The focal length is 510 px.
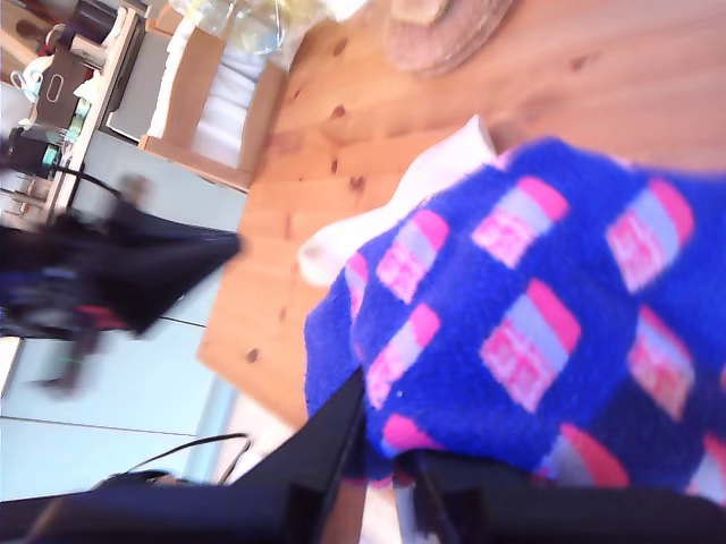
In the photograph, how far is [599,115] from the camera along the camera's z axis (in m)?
0.401

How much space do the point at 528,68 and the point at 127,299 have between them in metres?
0.393

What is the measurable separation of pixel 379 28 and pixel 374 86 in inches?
3.91

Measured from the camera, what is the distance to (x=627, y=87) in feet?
1.273

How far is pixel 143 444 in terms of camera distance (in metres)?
2.113

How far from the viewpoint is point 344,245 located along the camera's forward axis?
1.680ft

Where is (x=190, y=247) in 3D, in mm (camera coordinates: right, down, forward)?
(-103, -15, 292)

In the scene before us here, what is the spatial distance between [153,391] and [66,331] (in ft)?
6.599

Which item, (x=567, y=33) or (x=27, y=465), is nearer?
(x=567, y=33)

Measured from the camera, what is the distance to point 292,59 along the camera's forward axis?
0.915 metres

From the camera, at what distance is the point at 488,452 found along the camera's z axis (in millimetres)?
87

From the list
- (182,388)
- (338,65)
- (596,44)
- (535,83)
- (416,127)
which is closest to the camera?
(596,44)

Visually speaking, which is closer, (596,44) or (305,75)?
(596,44)

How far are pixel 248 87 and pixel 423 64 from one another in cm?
49.5

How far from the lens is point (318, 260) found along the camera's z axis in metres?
0.514

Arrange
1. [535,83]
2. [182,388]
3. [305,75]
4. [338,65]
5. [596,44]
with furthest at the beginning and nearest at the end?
[182,388], [305,75], [338,65], [535,83], [596,44]

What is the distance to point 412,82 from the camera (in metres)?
0.614

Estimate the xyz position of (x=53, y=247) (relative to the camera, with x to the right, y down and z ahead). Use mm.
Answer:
(-178, -15, 291)

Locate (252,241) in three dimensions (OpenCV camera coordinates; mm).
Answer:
(-194, -54, 842)

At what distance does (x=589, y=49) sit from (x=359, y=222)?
250 millimetres

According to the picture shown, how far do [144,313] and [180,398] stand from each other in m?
2.051

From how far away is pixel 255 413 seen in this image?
678 millimetres

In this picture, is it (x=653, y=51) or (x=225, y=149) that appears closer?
(x=653, y=51)
